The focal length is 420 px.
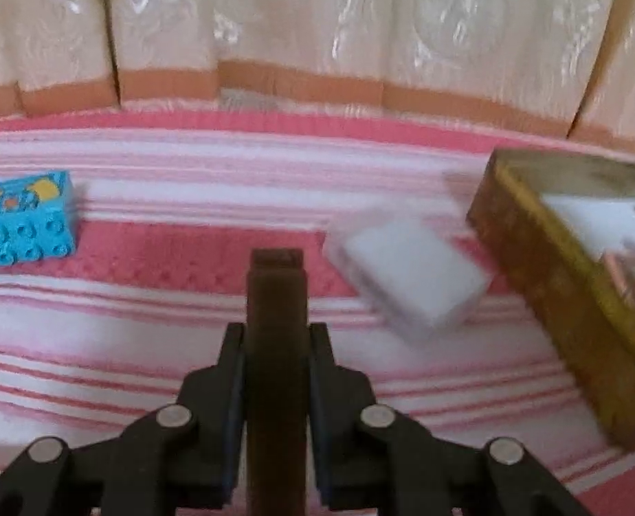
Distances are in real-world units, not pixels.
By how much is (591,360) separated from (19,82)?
18.42 inches

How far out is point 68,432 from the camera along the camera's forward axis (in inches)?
5.15

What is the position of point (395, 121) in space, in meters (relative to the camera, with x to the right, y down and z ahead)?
(0.077, -0.131, 0.387)

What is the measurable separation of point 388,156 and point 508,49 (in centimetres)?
19.1

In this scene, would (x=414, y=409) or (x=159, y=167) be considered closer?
(x=414, y=409)

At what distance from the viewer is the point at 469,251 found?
25.5 cm

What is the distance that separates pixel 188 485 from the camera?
6.5cm

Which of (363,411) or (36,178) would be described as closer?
(363,411)

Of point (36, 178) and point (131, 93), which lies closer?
point (36, 178)

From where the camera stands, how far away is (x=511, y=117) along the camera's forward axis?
428 mm

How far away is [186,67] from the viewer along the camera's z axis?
0.315 m

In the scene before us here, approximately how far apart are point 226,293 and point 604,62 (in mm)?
496

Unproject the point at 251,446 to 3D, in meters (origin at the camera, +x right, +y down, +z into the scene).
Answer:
(-0.016, 0.048, 0.097)

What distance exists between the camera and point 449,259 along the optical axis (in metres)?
0.209

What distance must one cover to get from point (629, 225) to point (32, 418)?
449 millimetres

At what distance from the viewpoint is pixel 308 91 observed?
364mm

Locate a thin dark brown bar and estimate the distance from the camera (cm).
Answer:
(276, 400), 10.1 cm

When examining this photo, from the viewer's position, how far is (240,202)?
10.04 inches
